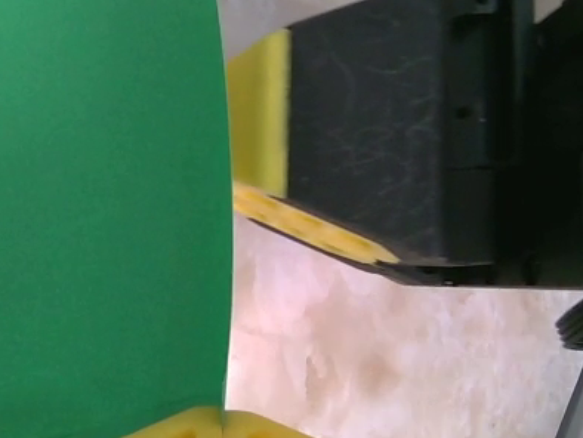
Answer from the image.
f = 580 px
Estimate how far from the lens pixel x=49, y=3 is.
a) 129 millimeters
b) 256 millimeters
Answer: a
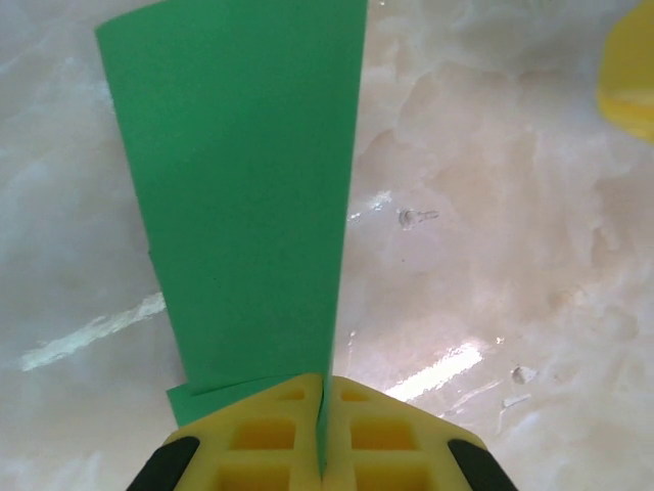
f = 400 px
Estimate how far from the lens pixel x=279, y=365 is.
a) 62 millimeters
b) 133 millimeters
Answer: b
